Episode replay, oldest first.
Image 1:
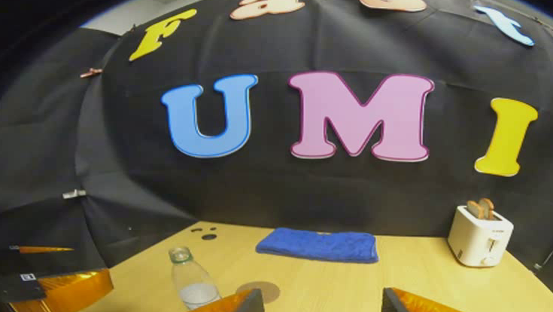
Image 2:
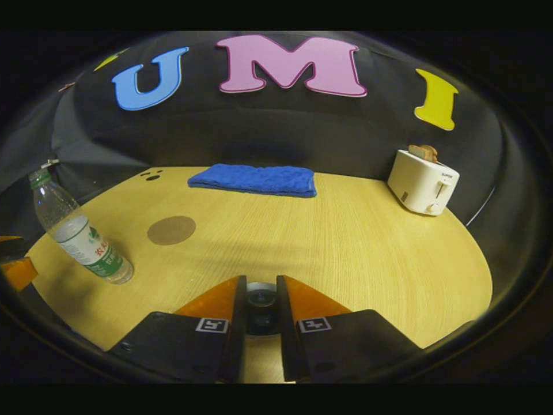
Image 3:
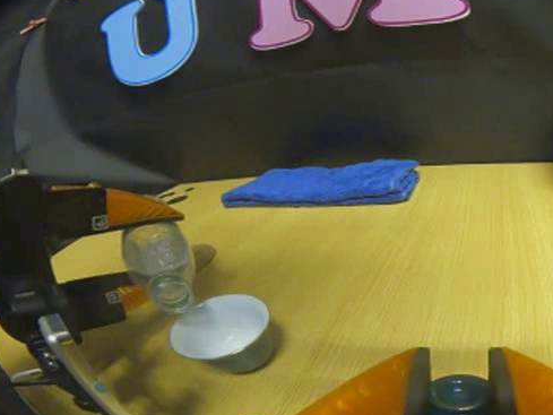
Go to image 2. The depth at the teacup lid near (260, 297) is 0.111 m.
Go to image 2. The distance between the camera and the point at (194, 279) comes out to 0.198 m.
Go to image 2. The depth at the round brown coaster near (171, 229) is 0.281 m.
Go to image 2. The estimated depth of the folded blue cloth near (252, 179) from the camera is 0.471 m.
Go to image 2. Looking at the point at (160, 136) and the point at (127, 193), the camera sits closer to the point at (127, 193).
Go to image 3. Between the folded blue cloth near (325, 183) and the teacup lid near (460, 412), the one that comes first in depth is the teacup lid.
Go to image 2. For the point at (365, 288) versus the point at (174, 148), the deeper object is the point at (174, 148).
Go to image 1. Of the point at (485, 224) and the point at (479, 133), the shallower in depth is the point at (485, 224).
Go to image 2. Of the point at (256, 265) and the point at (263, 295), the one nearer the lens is the point at (263, 295).
